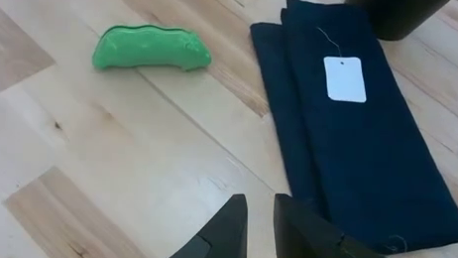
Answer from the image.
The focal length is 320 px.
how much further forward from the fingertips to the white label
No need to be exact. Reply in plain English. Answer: That'd be 210 millimetres.
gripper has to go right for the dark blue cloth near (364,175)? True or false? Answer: true
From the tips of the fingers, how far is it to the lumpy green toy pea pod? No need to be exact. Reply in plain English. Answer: About 189 millimetres.
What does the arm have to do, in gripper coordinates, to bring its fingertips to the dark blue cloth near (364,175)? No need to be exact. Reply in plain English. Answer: Move 93 millimetres right, 50 millimetres down and 133 millimetres forward.
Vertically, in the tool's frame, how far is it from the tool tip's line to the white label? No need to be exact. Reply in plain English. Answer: You need 18 millimetres up.
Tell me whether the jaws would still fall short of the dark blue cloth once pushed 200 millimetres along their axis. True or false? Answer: false
